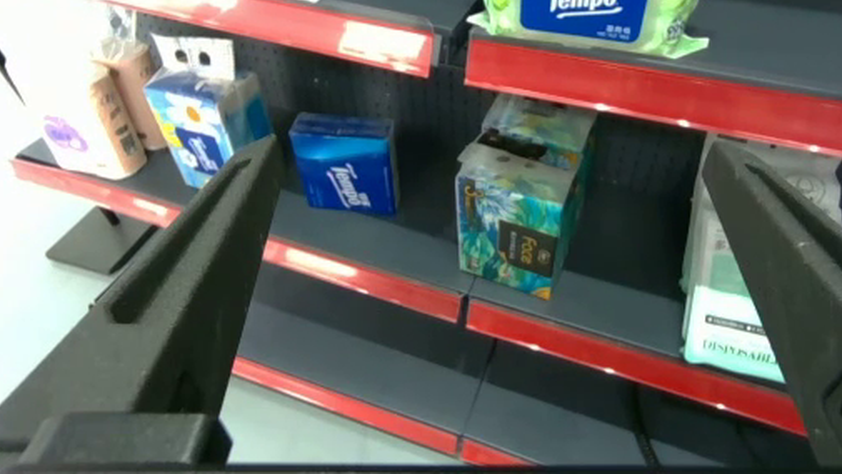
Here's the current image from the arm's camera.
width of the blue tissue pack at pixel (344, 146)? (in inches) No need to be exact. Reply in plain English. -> Measured across, the blue tissue pack at pixel (344, 146) comes to 6 inches.
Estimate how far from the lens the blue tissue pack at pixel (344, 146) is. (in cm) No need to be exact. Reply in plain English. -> The distance from the camera to the blue tissue pack at pixel (344, 146) is 77 centimetres.
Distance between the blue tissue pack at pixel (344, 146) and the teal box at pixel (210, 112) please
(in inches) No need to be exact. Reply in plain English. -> The actual distance between the blue tissue pack at pixel (344, 146) and the teal box at pixel (210, 112) is close to 8 inches.
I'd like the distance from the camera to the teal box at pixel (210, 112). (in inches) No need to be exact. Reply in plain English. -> The distance from the camera to the teal box at pixel (210, 112) is 31 inches.
